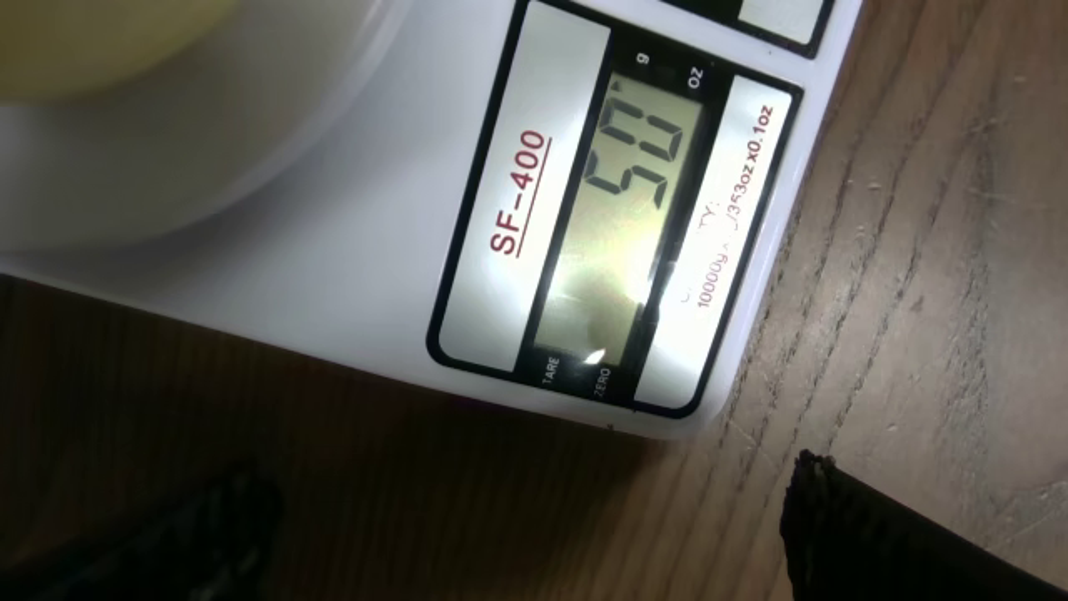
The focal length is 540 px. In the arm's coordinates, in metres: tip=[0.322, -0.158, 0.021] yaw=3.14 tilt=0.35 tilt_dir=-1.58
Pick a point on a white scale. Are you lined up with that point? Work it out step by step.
White scale: pixel (506, 251)
Spot straight below the gripper: (531, 432)
Gap right in the image ≈ -0.004 m
Gap up in the image ≈ 0.042 m
Image right, in the arm's axes = (cos(yaw), sin(yaw)) = (cos(3.14), sin(3.14)) = (-1.000, 0.002)
Image up, in the arm's axes = (-sin(yaw), cos(yaw)) = (-0.002, -1.000)
Move = gap right × image right + gap up × image up = -0.004 × (-1.000, 0.002) + 0.042 × (-0.002, -1.000) = (0.004, -0.042) m
New position = tip + move = (0.322, -0.158) + (0.004, -0.042) = (0.326, -0.200) m
Length of the move = √(0.004² + (-0.042)²) = 0.042 m
Lined up (within 0.02 m)? 0.042 ≥ 0.02, so no
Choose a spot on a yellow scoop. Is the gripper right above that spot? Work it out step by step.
Yellow scoop: pixel (79, 44)
Spot straight below the gripper: (531, 432)
Gap right in the image ≈ -0.062 m
Gap up in the image ≈ 0.070 m
Image right, in the arm's axes = (cos(yaw), sin(yaw)) = (cos(3.14), sin(3.14)) = (-1.000, 0.002)
Image up, in the arm's axes = (-sin(yaw), cos(yaw)) = (-0.002, -1.000)
Move = gap right × image right + gap up × image up = -0.062 × (-1.000, 0.002) + 0.070 × (-0.002, -1.000) = (0.062, -0.070) m
New position = tip + move = (0.322, -0.158) + (0.062, -0.070) = (0.384, -0.228) m
Length of the move = √(0.062² + (-0.070)²) = 0.094 m
Lined up (within 0.02 m)? 0.094 ≥ 0.02, so no
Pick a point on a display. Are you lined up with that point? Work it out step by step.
Display: pixel (646, 124)
Spot straight below the gripper: (531, 432)
Gap right in the image ≈ 0.021 m
Gap up in the image ≈ 0.065 m
Image right, in the arm's axes = (cos(yaw), sin(yaw)) = (cos(3.14), sin(3.14)) = (-1.000, 0.002)
Image up, in the arm's axes = (-sin(yaw), cos(yaw)) = (-0.002, -1.000)
Move = gap right × image right + gap up × image up = 0.021 × (-1.000, 0.002) + 0.065 × (-0.002, -1.000) = (-0.021, -0.065) m
New position = tip + move = (0.322, -0.158) + (-0.021, -0.065) = (0.301, -0.223) m
Length of the move = √((-0.021)² + (-0.065)²) = 0.068 m
Lined up (within 0.02 m)? 0.068 ≥ 0.02, so no
